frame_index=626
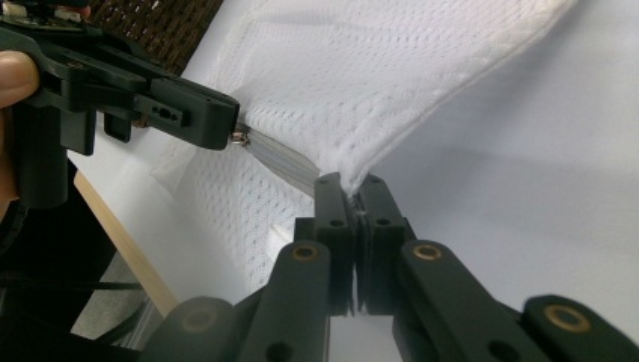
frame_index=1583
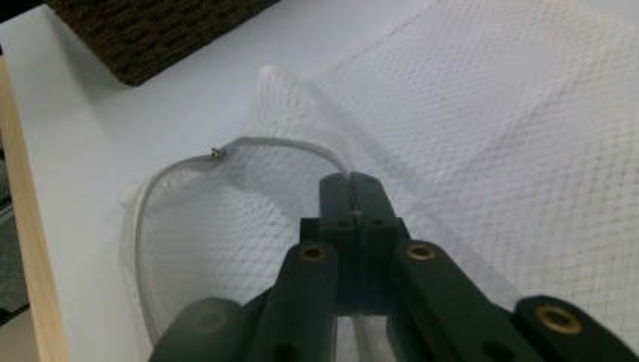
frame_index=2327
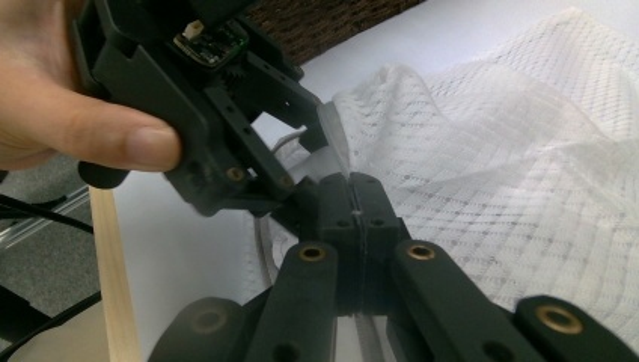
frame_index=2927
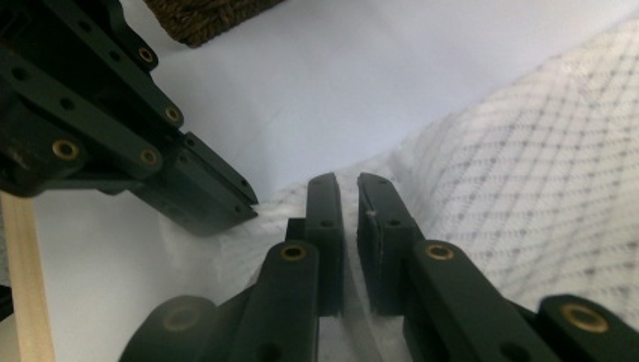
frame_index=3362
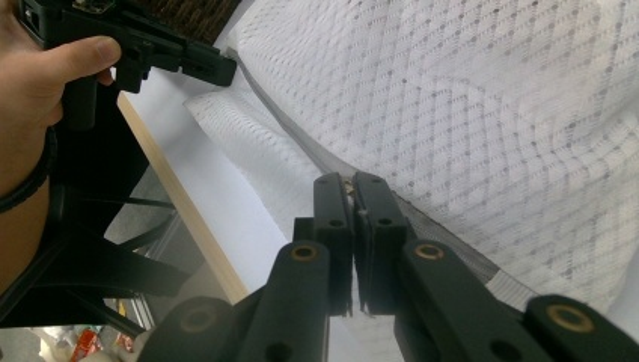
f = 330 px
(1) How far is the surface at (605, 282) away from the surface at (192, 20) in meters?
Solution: 0.377 metres
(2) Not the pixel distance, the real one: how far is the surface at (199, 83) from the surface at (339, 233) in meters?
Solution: 0.325 metres
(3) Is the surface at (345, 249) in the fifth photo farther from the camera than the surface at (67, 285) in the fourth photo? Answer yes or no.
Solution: no
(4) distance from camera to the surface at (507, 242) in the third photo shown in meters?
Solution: 0.178 metres
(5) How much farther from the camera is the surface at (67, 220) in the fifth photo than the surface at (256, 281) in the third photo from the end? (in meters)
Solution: 0.178 metres
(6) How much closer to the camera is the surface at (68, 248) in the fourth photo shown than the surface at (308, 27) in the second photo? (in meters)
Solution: 0.147 metres
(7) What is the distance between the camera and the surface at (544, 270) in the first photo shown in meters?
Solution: 0.122 metres
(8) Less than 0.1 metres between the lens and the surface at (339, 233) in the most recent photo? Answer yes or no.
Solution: yes
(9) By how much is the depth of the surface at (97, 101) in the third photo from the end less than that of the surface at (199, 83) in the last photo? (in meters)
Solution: 0.243 metres
